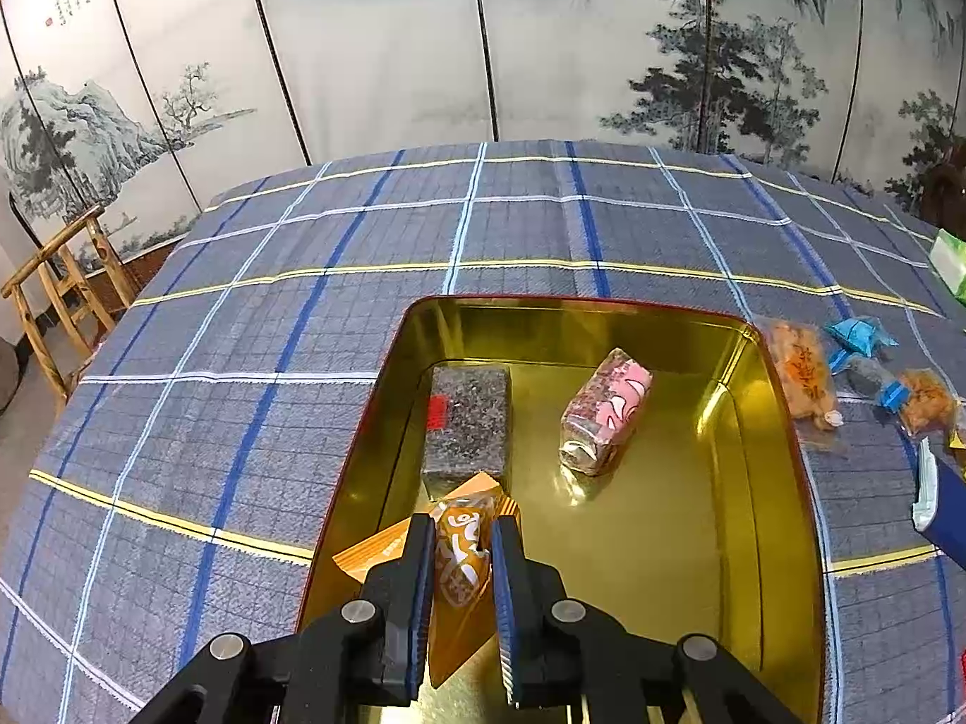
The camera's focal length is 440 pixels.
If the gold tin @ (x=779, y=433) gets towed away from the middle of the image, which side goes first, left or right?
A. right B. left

A.

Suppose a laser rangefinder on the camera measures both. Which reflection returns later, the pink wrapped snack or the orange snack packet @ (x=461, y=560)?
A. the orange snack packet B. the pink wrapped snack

B.

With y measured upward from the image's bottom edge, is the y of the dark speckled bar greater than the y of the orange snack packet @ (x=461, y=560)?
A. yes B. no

A.

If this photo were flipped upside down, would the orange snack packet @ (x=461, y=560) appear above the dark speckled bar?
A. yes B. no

A.

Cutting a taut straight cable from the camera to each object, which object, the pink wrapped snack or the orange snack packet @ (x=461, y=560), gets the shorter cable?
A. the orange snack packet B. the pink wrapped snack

A.

